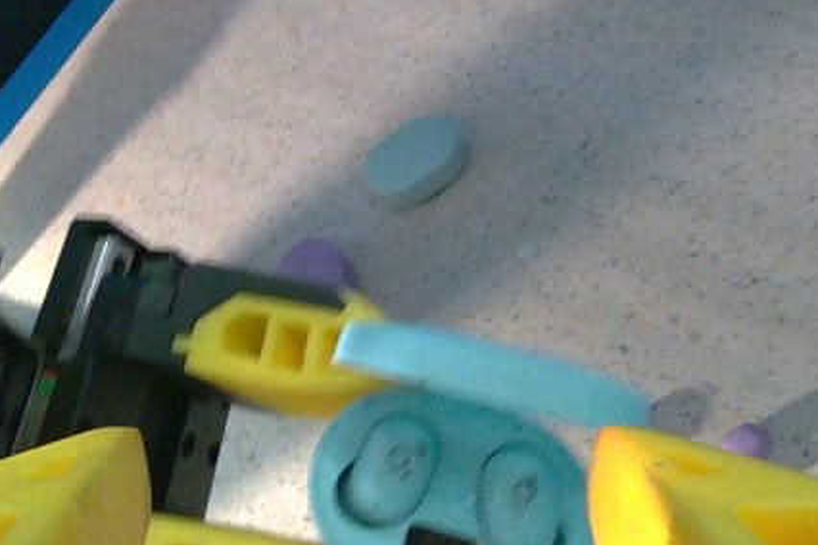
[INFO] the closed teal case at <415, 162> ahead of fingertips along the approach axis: 0.319 m
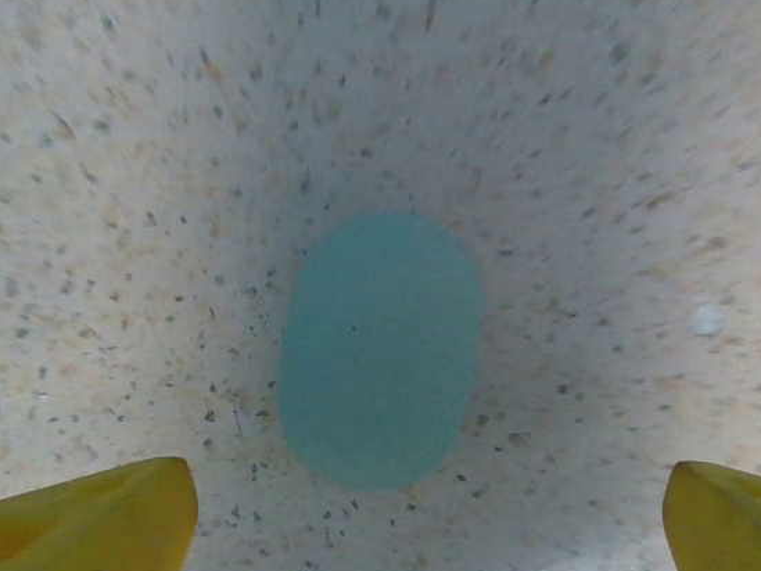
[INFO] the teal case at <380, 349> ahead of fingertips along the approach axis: 0.027 m
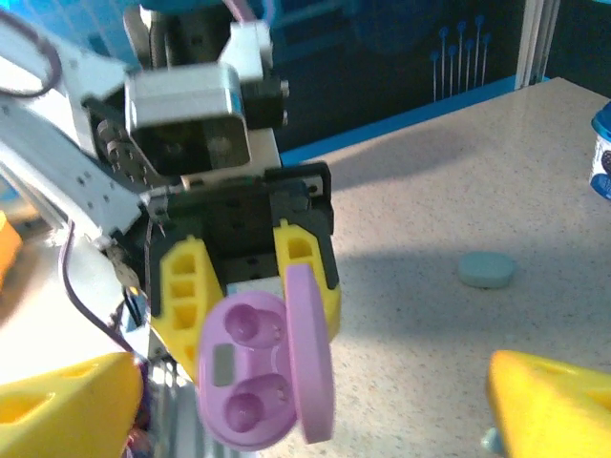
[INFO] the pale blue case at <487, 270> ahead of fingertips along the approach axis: 0.296 m
